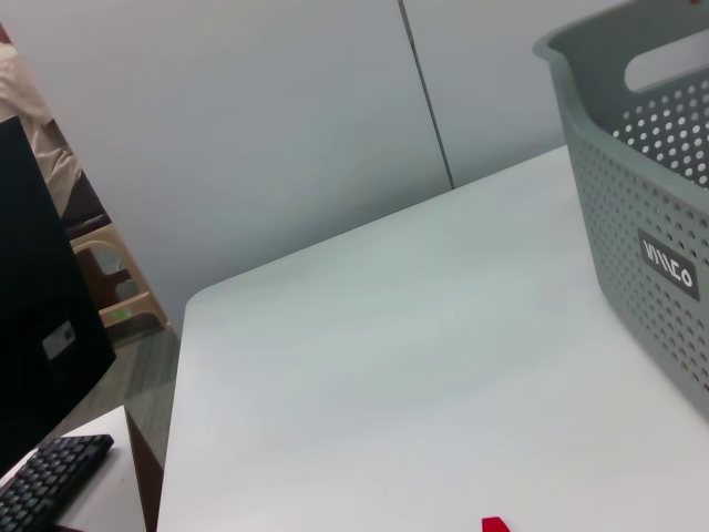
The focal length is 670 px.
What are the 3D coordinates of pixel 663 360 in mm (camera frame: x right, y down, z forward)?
(181, 55, 407)

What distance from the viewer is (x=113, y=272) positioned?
2.563 meters

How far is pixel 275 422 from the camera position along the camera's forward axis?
0.516m

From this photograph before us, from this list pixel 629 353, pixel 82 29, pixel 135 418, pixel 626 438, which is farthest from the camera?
pixel 135 418

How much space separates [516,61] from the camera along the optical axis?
2.509 feet

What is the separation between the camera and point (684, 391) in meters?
0.392

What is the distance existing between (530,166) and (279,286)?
31.1cm

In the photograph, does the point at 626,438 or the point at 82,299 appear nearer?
the point at 626,438

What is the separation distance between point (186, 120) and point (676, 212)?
1.870ft

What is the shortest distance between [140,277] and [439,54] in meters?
1.826

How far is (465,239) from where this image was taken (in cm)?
66.3

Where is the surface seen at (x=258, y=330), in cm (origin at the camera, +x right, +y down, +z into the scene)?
(-9.9, 5.9, 64.8)

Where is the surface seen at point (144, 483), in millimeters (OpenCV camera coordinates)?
(-280, 278, 877)

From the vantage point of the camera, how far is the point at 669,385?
0.413 m

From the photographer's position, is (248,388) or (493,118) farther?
(493,118)

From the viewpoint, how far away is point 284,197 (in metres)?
0.804

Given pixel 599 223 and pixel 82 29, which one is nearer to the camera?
pixel 599 223

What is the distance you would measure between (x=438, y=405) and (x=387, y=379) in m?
0.057

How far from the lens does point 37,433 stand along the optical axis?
2.743 ft

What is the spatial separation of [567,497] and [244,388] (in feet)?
0.960

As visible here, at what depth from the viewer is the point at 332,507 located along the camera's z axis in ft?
1.385

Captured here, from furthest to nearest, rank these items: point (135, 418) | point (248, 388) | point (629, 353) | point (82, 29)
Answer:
point (135, 418), point (82, 29), point (248, 388), point (629, 353)

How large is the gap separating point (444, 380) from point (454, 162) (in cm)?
38.7
